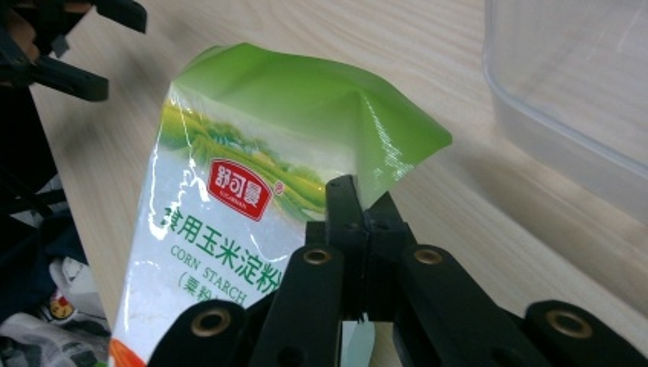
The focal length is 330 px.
Query: Compared with the bag at (x=252, y=176), is the point at (x=243, y=22) farther from the camera? Yes or no?
Result: yes
Query: Depth estimate for the point at (x=447, y=188), please. Roughly is fine.
Result: 0.17 meters
Query: how much deeper in the frame is the point at (x=17, y=309) than the point at (x=228, y=217)
Roughly is fine.
Result: 0.16 meters
